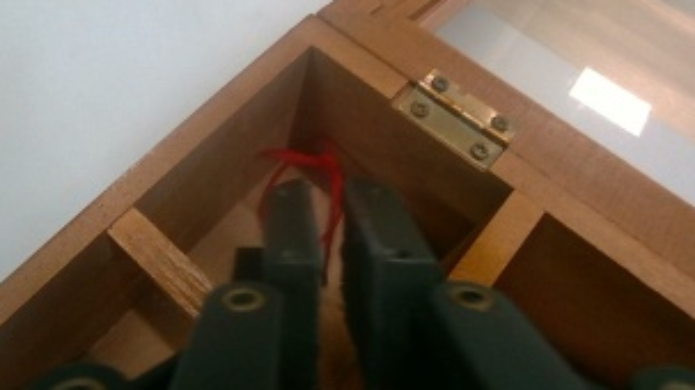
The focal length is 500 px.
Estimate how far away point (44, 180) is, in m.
0.161
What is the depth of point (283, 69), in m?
0.117
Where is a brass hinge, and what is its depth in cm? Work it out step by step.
Location: (455, 118)
Endpoints: (414, 87), (503, 151)
Size in the image = √((503 - 414)² + (151 - 87)²) = 110 px
Real size ≈ 2.4 cm
Depth = focal length × real size / size in the image = 500 × 2.4 / 110 = 10.9 cm
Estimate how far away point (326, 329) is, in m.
0.133
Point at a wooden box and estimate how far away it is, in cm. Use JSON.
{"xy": [634, 281], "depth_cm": 9.7}
